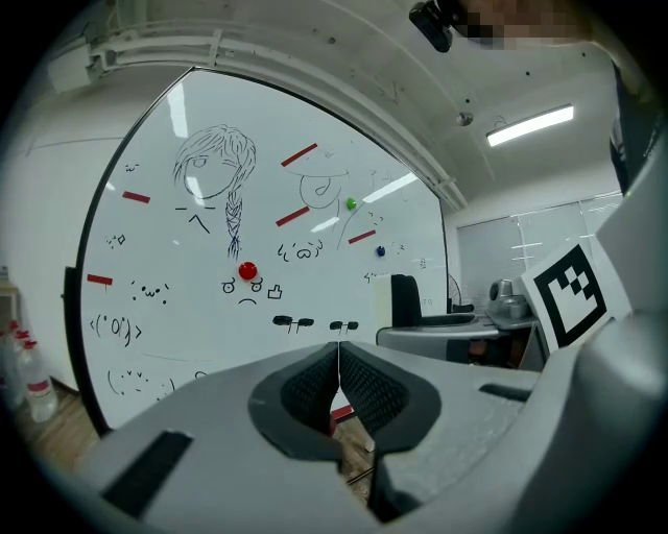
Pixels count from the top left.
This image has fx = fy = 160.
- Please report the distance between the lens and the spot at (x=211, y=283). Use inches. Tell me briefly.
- 8.4 inches or so.
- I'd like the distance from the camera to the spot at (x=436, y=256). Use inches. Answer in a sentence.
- The depth is 25.4 inches.
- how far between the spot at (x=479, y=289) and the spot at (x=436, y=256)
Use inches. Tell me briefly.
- About 94.4 inches, straight-line.
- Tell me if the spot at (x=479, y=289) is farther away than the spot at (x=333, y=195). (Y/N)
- Y
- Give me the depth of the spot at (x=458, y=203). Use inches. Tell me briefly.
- Looks like 88.3 inches.
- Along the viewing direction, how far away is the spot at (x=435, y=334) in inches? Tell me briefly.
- About 3.9 inches.
